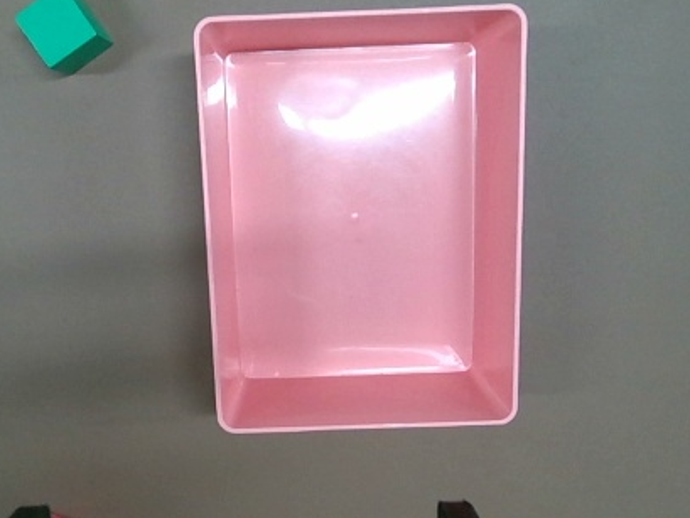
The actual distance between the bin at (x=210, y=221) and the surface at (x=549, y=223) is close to 30.8 centimeters.
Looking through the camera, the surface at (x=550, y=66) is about 58.3 centimeters away.
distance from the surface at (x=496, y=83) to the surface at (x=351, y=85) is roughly 12.2 centimeters
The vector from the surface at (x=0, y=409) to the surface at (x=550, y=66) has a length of 59.8 centimeters.
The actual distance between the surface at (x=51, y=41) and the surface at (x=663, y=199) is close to 54.3 centimeters.
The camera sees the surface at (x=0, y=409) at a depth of 60.2 centimeters.
